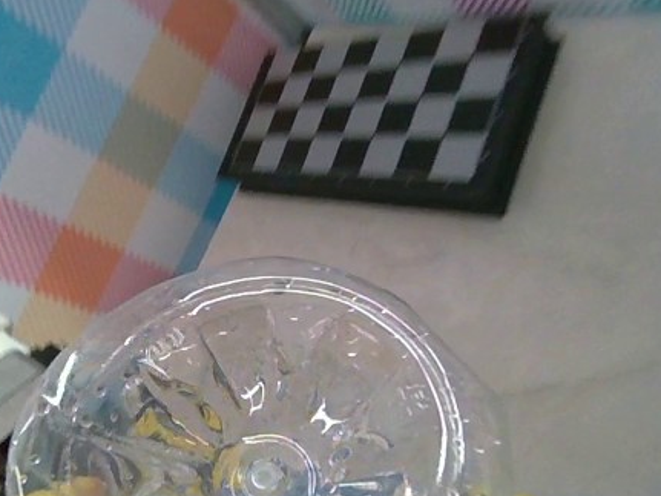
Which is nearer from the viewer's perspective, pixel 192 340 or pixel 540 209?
pixel 192 340

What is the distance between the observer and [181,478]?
0.239 feet

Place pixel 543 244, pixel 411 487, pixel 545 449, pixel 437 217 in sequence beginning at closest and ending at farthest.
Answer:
pixel 411 487 < pixel 545 449 < pixel 543 244 < pixel 437 217

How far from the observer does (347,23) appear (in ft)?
2.637

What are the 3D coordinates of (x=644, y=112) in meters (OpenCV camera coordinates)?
(0.247, -0.105, 0.511)

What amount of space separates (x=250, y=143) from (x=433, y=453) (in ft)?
2.239

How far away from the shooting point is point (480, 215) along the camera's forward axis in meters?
0.559

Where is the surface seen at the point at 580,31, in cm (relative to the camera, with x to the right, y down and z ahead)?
(22.1, -19.2, 57.6)

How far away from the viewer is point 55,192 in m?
0.671

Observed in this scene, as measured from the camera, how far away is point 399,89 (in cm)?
62.0

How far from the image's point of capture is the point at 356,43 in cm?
68.5

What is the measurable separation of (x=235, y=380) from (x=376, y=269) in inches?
20.59

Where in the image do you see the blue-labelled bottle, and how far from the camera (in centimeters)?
[263, 473], 7.5 centimeters

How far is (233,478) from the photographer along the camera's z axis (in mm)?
74

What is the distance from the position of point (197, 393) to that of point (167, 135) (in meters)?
0.726

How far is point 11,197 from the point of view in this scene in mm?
635

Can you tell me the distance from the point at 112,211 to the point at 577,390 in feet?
1.795

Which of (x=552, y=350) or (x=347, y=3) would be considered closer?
(x=552, y=350)
